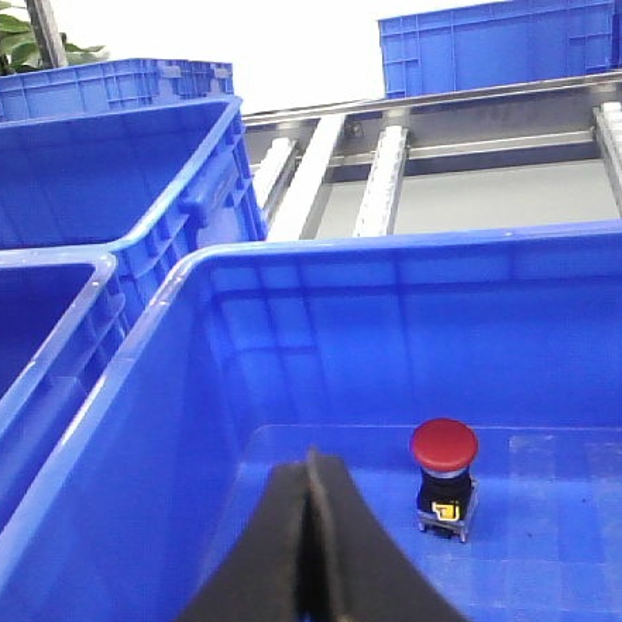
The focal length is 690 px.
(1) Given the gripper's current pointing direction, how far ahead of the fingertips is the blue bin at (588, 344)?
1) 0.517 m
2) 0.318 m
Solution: 2) 0.318 m
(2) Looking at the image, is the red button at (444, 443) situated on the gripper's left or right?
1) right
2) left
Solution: 1) right
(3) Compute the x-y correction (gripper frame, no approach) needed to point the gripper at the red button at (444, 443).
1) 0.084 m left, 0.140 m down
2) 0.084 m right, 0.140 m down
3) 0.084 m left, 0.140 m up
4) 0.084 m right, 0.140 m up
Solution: 2) 0.084 m right, 0.140 m down
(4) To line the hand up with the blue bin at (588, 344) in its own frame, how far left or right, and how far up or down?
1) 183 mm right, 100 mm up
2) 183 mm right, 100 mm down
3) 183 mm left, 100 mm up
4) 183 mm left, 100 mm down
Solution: 2) 183 mm right, 100 mm down
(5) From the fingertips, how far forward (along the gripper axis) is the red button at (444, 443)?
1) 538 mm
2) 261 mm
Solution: 2) 261 mm
